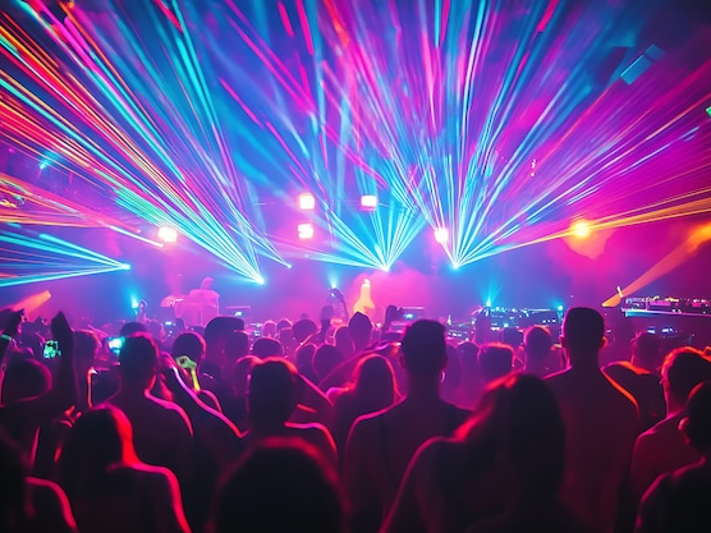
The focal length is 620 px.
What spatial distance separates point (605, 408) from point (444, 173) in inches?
570

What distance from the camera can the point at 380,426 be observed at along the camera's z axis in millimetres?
3031

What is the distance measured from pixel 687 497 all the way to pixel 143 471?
2055 mm

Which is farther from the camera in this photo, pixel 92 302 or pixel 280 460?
pixel 92 302

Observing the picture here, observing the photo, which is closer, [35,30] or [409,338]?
[409,338]

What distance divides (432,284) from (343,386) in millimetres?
16898

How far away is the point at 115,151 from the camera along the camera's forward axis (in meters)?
12.8

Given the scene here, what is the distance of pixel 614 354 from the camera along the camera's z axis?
7897 mm

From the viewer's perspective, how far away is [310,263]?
22.1 meters

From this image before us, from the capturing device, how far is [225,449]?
11.3 feet

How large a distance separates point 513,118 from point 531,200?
4905 millimetres

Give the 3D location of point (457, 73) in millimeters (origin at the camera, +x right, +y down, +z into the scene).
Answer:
(1741, -3311, 10660)

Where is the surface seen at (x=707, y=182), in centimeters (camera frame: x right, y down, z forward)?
(703, -169, 1253)

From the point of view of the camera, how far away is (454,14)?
8.32 m

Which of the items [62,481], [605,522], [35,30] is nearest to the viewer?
[62,481]

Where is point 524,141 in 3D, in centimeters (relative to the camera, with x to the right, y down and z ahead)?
(392, -290, 1444)

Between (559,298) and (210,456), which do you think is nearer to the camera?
(210,456)

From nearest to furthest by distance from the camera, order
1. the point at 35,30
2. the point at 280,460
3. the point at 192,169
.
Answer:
the point at 280,460 → the point at 35,30 → the point at 192,169

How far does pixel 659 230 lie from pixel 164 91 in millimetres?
12340

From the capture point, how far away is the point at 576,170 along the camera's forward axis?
14.9 m

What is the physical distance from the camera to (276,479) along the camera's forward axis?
4.54 ft

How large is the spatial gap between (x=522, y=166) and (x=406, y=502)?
1481cm

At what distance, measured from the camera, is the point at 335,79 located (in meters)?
11.1
